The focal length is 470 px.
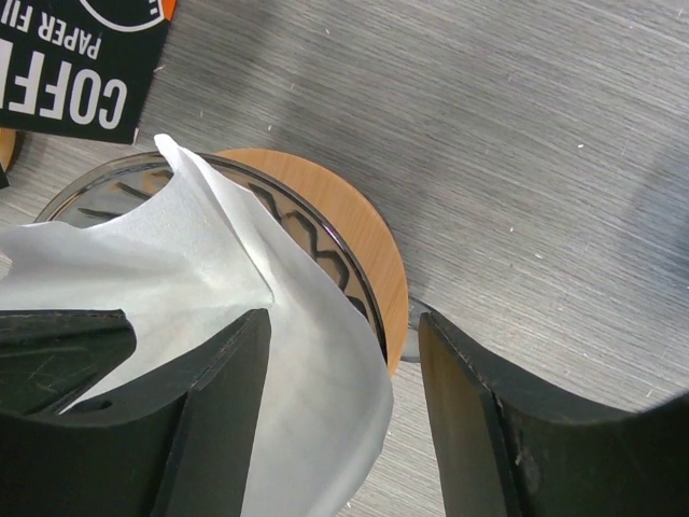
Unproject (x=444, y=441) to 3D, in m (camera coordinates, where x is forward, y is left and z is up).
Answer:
(0.111, -0.024, -0.044)

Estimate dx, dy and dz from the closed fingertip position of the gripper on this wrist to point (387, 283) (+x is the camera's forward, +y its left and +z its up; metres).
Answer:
(0.022, -0.017, 0.011)

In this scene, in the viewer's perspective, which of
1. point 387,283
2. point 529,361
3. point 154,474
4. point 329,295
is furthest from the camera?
point 529,361

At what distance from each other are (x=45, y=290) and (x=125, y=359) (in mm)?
26

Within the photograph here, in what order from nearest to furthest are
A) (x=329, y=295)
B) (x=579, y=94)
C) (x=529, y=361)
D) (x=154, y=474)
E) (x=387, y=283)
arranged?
(x=154, y=474) < (x=329, y=295) < (x=387, y=283) < (x=579, y=94) < (x=529, y=361)

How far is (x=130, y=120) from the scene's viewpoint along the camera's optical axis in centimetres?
27.8

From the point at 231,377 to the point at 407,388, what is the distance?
0.201m

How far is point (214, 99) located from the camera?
279mm

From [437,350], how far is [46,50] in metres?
0.211

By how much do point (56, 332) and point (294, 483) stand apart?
0.255 ft

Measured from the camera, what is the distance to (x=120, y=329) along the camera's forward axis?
111mm

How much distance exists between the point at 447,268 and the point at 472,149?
0.228ft

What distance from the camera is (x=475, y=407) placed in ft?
0.274

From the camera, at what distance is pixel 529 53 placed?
0.251 m

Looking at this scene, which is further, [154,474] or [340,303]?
[340,303]

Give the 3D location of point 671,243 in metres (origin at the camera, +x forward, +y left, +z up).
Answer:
(0.254, -0.181, 0.008)

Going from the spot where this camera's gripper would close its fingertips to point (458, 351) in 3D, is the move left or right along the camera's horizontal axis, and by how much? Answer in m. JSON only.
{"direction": "right", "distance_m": 0.026}

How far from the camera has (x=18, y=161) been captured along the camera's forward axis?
301 millimetres

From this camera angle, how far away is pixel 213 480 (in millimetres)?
90

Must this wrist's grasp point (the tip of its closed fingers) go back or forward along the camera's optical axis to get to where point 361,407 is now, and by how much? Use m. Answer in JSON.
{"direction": "back", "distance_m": 0.019}

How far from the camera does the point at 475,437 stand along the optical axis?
8.4 centimetres

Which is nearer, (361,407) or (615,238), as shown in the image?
(361,407)

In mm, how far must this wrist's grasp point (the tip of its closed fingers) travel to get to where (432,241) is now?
137

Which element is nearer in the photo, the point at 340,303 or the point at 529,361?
the point at 340,303

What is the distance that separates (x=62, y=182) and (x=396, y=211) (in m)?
0.214

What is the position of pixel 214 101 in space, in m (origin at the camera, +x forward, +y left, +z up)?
(0.279, 0.077, 0.093)

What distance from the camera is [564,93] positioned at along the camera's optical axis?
0.824 ft
